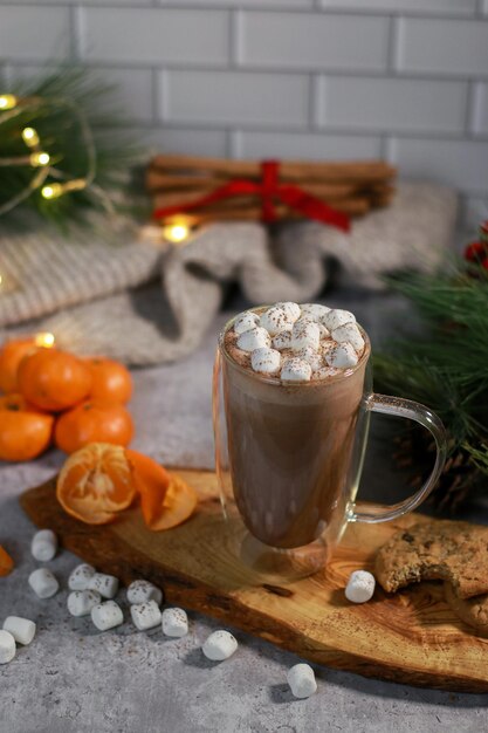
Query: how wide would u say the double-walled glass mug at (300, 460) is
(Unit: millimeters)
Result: 118 mm.
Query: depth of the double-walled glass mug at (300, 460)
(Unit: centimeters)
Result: 81.7 cm.
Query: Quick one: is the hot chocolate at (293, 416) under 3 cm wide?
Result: No.
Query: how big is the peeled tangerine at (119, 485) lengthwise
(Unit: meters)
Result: 0.081 m.
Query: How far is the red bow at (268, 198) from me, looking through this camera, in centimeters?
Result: 114.6 cm.
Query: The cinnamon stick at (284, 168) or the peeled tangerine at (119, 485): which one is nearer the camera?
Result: The peeled tangerine.
